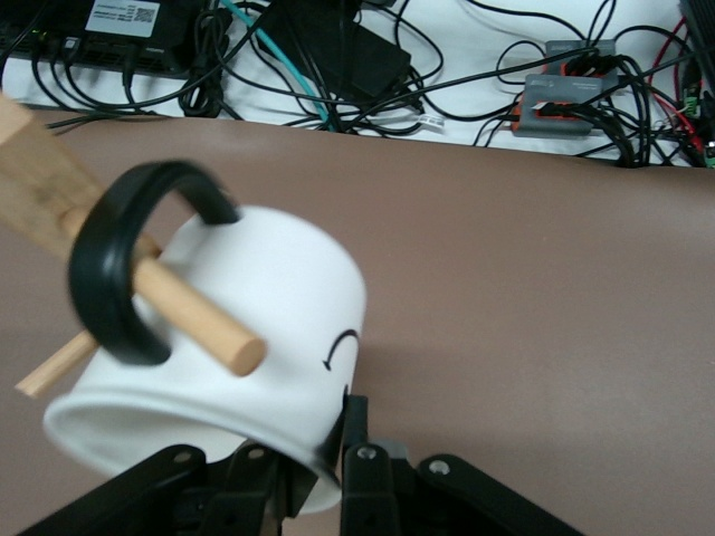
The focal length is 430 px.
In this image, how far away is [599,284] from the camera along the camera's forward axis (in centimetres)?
46.9

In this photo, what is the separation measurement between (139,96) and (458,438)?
0.516 m

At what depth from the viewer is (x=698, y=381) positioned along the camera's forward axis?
442 millimetres

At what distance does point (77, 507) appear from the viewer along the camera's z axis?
9.5cm

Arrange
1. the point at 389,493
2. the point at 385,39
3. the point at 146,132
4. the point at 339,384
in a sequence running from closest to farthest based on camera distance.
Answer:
the point at 389,493
the point at 339,384
the point at 146,132
the point at 385,39

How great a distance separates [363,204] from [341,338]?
0.340 meters

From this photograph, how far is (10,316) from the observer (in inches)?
16.12

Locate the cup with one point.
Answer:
(256,324)

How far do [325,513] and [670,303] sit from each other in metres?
0.420

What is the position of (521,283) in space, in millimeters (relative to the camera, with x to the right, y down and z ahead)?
(171, 11, 462)

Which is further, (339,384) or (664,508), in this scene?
(664,508)

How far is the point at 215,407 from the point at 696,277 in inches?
21.84

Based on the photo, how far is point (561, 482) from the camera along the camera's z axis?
40.0 cm

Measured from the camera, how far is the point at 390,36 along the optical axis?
567 mm

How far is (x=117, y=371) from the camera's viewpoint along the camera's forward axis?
0.117 m

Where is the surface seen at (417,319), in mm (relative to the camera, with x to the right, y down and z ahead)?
(57, 48, 440)

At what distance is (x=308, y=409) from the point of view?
0.426ft

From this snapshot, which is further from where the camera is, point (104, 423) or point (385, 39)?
point (385, 39)
